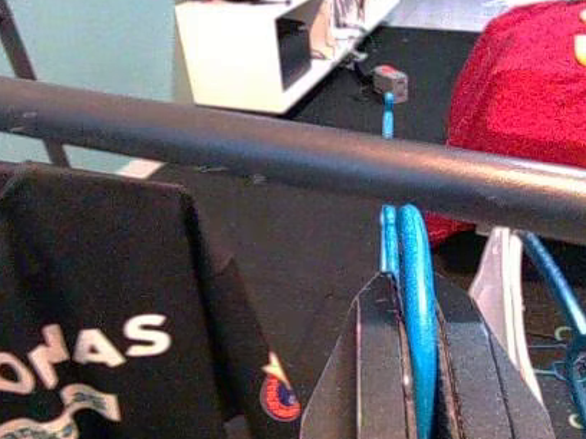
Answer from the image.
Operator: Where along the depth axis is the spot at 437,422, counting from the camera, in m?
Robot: 0.073
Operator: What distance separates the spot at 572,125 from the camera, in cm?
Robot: 111.8
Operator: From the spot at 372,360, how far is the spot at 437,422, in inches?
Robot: 0.4
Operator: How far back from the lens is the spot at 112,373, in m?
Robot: 0.412
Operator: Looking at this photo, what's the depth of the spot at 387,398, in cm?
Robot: 7.2
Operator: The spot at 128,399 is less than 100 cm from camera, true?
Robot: Yes
